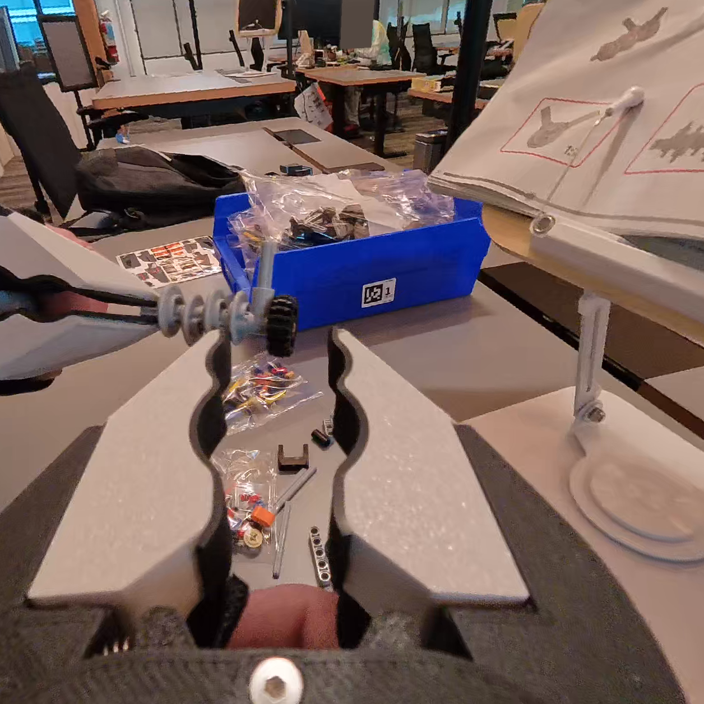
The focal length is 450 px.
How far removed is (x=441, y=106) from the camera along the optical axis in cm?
291.9

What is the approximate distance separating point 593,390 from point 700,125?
183 mm

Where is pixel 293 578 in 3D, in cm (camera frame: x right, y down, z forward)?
(-3.9, 14.4, 27.4)

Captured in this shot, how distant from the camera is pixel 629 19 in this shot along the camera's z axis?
321mm

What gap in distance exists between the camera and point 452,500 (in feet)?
0.261

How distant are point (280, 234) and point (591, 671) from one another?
49.0 cm

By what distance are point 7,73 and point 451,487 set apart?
50.44 inches

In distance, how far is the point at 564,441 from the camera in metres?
0.384

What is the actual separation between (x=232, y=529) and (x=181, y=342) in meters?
0.262

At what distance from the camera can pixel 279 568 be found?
27.4 centimetres

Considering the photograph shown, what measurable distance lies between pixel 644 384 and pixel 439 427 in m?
0.436

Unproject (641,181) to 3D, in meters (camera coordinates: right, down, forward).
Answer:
(0.142, -0.084, 0.263)

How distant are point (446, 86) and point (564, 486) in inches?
121.98

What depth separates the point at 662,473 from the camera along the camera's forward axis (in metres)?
0.355

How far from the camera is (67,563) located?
58 mm

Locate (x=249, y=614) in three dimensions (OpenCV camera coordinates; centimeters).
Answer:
(-6.1, 15.1, 24.4)

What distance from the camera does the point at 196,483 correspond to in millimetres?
74

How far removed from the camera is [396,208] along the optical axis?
0.572m
